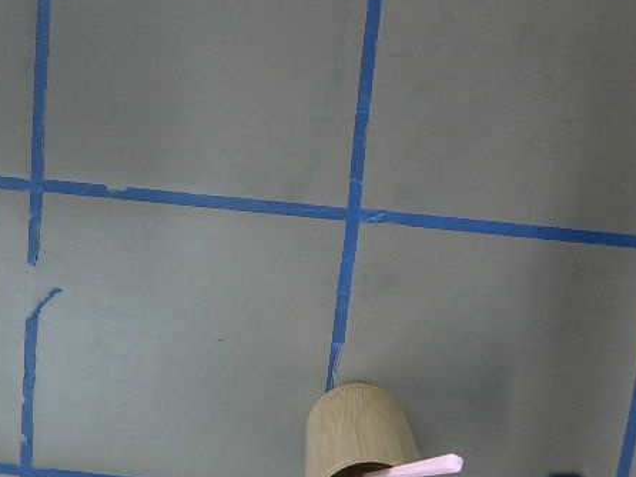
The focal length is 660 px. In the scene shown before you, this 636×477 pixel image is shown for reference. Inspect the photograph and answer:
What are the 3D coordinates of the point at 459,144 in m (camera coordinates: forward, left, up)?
(0.499, -0.105, 0.069)

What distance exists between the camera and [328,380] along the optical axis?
0.525 meters

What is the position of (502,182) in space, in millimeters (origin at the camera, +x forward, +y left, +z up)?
(503, -138, 42)

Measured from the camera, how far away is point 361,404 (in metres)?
0.479

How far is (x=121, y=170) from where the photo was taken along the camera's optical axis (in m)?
0.502

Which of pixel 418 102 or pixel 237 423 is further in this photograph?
pixel 237 423

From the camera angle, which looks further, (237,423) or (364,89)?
(237,423)

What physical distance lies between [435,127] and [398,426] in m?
0.218

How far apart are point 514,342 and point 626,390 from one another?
0.097 m

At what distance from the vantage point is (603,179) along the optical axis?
0.503 m

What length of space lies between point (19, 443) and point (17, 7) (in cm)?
34.3

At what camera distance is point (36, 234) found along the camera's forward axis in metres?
0.509

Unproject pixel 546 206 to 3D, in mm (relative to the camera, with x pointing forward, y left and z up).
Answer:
(505, -171, 24)

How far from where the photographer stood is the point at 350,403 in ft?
1.589

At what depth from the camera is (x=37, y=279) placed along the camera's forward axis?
514 mm

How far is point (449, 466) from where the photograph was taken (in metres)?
0.317

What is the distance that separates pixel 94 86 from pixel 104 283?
0.151 metres

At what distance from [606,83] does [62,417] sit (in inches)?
19.39

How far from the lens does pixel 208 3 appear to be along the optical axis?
48.5 cm

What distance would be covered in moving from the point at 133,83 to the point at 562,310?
1.208ft

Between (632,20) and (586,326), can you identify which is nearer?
(632,20)
